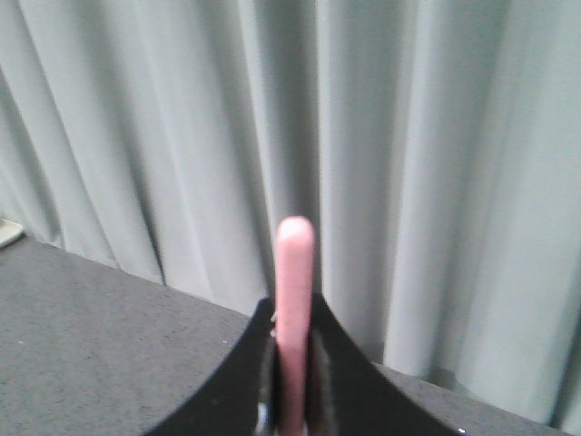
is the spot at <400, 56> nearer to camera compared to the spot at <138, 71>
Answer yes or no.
Yes.
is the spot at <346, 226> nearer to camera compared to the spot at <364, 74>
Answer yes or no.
No.
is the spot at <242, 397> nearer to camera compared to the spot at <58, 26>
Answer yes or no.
Yes.
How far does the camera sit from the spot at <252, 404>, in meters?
Approximately 0.07m.
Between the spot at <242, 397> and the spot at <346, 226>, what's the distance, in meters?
Approximately 0.46m.
